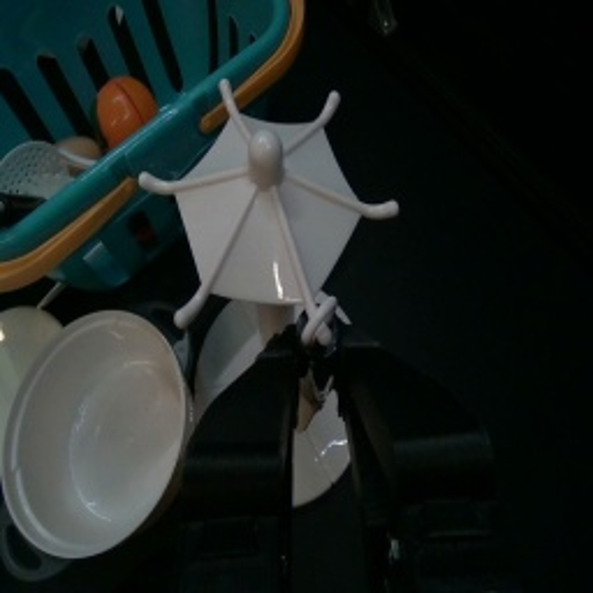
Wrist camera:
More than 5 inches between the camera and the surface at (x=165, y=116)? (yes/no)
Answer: Yes
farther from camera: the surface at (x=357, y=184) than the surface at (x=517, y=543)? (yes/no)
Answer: Yes
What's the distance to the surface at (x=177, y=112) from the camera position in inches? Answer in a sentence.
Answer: Measured from the camera, the surface at (x=177, y=112) is 8.5 inches away.
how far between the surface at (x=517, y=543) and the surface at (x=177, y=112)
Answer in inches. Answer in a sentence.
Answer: The actual distance between the surface at (x=517, y=543) and the surface at (x=177, y=112) is close to 12.1 inches.
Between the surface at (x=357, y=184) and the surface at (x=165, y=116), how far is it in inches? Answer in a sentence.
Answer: Going straight from the surface at (x=165, y=116) to the surface at (x=357, y=184) covers 7.3 inches.
